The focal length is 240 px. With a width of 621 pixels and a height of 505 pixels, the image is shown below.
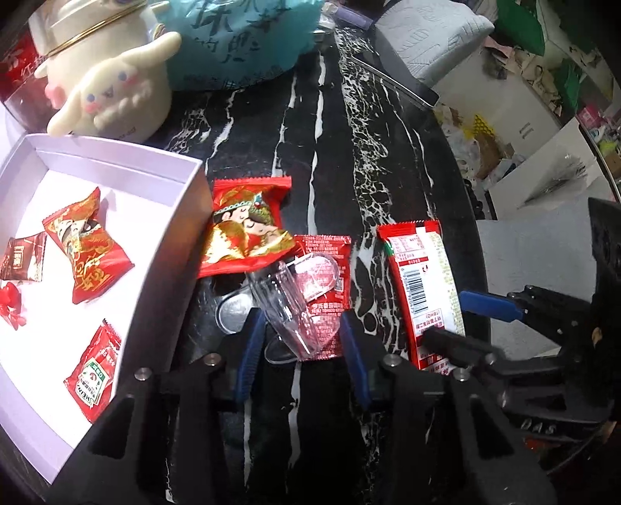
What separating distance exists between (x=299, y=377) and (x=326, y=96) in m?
0.259

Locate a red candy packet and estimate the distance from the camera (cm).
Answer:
(245, 229), 12.7 cm

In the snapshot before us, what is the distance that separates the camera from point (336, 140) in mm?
196

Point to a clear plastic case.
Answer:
(287, 299)

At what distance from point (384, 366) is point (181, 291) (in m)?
0.104

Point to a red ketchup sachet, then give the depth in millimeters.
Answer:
(330, 253), 145 millimeters

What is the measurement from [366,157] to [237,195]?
0.404ft

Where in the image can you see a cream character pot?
(105, 89)

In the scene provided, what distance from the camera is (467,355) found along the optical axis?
97 mm

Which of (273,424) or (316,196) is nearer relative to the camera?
(273,424)

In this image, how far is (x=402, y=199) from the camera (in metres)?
0.187

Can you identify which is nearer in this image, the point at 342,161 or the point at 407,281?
the point at 407,281

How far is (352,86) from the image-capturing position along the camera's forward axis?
24.0cm

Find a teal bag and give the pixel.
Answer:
[241, 39]

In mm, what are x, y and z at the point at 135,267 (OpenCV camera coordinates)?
(-107, 12, 125)

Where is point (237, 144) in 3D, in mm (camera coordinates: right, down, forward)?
(-53, -84, 175)

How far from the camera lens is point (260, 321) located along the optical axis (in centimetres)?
11.0

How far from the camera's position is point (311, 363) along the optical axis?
0.131 m

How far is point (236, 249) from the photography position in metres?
0.125

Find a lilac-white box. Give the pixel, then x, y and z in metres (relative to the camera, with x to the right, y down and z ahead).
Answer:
(167, 249), at (-0.057, 0.000, 0.089)

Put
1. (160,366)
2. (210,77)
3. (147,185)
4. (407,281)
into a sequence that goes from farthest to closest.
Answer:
(210,77), (407,281), (147,185), (160,366)

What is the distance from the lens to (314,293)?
0.444 feet
